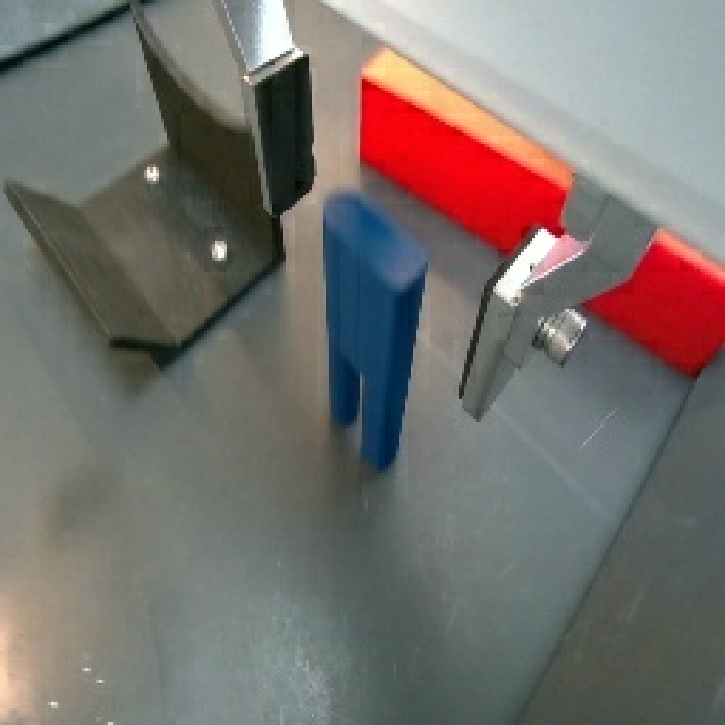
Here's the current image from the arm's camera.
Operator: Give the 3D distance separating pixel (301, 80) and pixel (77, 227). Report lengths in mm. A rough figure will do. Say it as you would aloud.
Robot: One hundred ninety-nine millimetres.
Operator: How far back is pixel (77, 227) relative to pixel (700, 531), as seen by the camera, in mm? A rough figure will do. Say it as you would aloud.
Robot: Eighty-eight millimetres.
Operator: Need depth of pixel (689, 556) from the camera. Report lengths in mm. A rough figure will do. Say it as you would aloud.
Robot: One hundred seventy millimetres.
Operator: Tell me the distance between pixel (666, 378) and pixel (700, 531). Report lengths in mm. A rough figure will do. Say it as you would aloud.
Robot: Eighty-five millimetres.
